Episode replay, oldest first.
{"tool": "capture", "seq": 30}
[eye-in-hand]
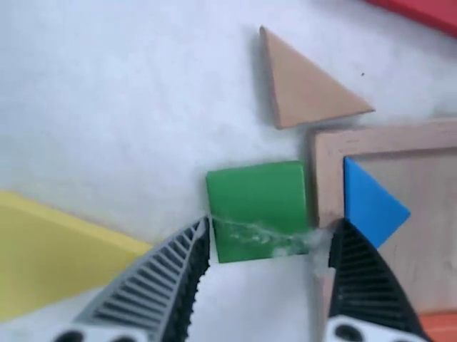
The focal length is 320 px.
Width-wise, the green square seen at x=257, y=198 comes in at 35 mm.
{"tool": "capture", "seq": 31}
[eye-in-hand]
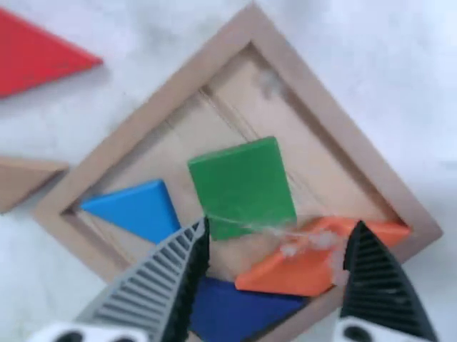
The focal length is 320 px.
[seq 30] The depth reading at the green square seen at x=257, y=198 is 116 mm.
